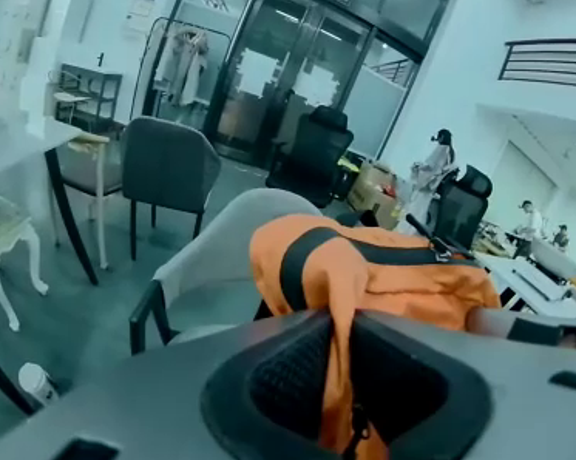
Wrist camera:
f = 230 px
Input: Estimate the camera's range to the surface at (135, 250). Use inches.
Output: 48.7 in.
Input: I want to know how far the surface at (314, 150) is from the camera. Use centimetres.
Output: 198.5 cm.
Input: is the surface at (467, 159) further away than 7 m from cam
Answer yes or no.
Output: No.
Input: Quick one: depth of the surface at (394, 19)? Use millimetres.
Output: 2319 mm.
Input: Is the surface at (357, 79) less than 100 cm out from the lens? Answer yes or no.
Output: No.
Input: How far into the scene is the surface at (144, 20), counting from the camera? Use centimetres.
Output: 198.9 cm.
